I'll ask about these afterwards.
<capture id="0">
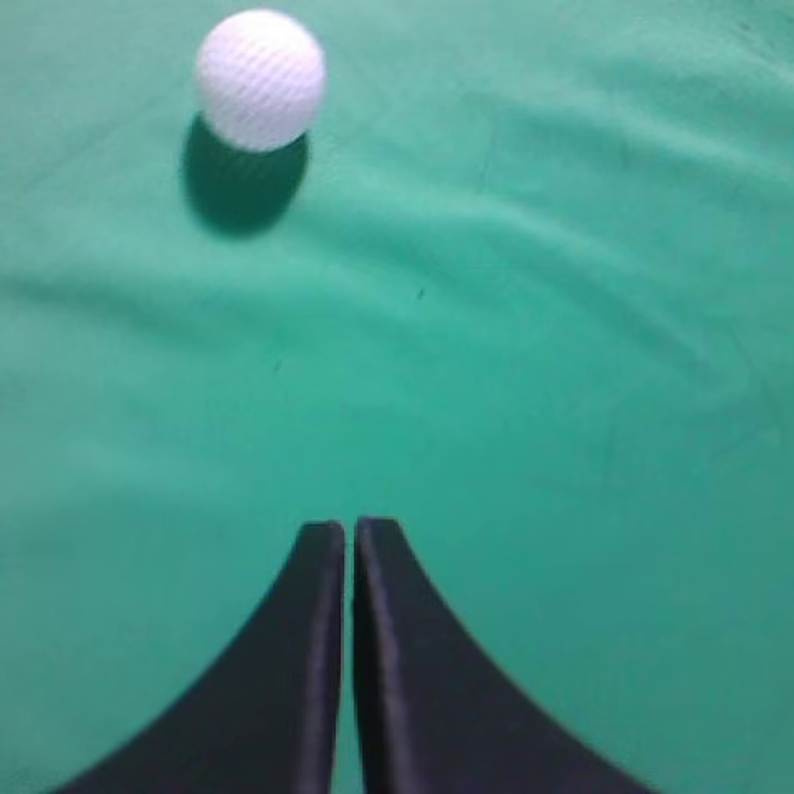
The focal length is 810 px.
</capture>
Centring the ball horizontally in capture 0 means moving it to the right.
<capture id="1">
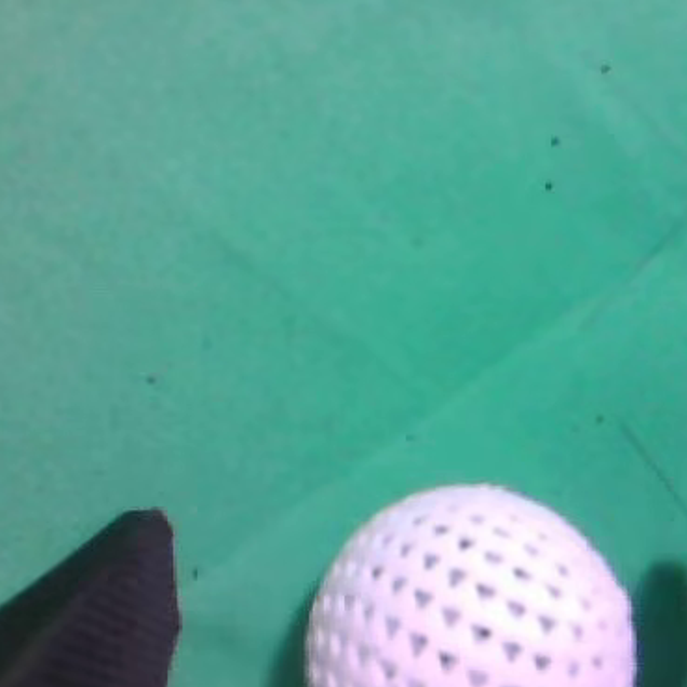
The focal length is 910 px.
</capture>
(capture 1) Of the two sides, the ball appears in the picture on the right.
